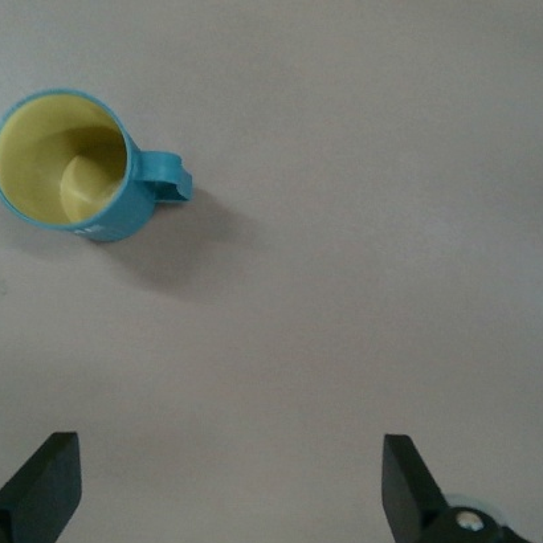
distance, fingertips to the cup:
0.293 meters
